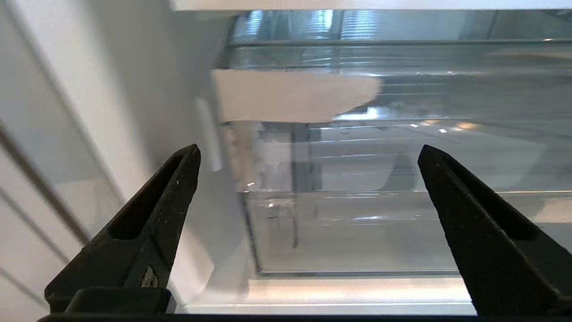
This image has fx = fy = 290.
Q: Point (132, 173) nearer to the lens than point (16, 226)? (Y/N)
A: Y
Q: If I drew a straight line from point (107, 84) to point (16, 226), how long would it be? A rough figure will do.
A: Best guess: 140 mm.
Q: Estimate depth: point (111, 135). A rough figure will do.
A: Around 107 mm.
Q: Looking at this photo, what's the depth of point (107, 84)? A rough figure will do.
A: Around 95 mm.
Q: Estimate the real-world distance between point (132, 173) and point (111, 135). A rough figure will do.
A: It comes to 19 mm.
